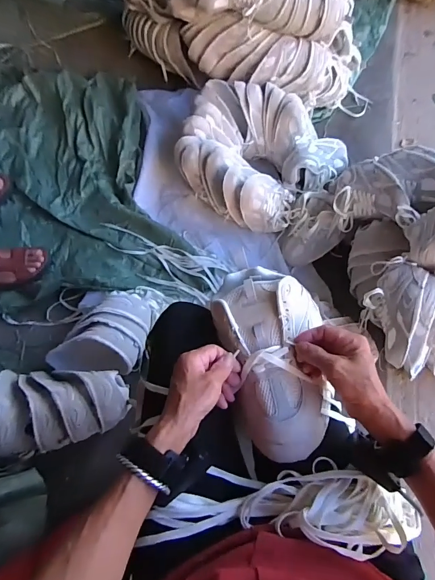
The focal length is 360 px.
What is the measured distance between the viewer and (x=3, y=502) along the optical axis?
0.775 m

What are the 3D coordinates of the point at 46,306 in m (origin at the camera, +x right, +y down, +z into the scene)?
(-0.511, 0.055, 1.146)

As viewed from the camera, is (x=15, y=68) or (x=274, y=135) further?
(x=15, y=68)

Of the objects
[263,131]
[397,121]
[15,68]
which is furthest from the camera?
[15,68]

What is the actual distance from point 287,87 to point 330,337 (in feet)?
3.398

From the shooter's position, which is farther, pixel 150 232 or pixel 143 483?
pixel 150 232

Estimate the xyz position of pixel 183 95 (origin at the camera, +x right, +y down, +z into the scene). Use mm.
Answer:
(-119, -735, 1437)

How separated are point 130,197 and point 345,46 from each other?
0.870 m

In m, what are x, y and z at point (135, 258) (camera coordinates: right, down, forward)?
(-0.247, -0.093, 1.145)

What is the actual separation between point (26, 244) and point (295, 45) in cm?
107.8

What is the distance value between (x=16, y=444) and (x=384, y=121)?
1.539 metres

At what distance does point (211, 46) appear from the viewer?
1230 millimetres

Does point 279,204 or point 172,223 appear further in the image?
point 172,223

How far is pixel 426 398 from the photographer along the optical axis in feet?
2.903

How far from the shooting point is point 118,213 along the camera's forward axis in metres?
1.192

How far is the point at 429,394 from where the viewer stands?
88.6 cm

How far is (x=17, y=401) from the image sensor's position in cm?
89.9

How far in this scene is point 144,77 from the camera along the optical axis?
1.793 metres

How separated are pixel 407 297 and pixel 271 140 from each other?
0.698 metres

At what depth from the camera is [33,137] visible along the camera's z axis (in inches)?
59.57

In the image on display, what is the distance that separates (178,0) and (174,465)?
139.7cm

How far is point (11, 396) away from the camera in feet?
3.069

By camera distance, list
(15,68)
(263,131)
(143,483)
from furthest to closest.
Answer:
(15,68) > (263,131) > (143,483)
